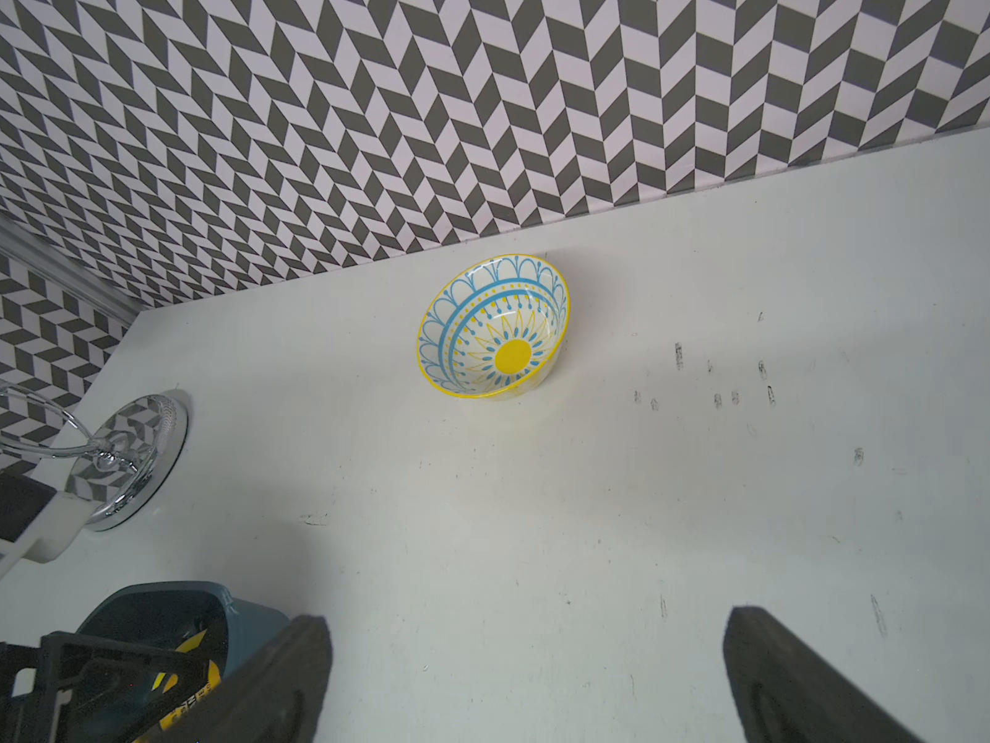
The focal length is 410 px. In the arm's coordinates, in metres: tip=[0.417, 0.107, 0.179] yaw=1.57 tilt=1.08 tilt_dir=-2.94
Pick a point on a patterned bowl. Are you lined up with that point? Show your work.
Patterned bowl: pixel (496, 318)
Going straight down, the gripper lands at: (602, 655)
Gap right in the image ≈ -0.056 m
Gap up in the image ≈ 0.230 m
Image right, in the arm's axes = (cos(yaw), sin(yaw)) = (cos(1.57), sin(1.57)) = (0.001, 1.000)
Image up, in the arm's axes = (-sin(yaw), cos(yaw)) = (-1.000, 0.001)
Move = gap right * image right + gap up * image up = -0.056 * (0.001, 1.000) + 0.230 * (-1.000, 0.001) = (-0.230, -0.056) m
New position = tip + move = (0.417, 0.107) + (-0.230, -0.056) = (0.187, 0.051) m
Length of the move = sqrt((-0.230)^2 + (-0.056)^2) = 0.237 m
Lined up (within 0.02 m)? 0.237 >= 0.02, so no
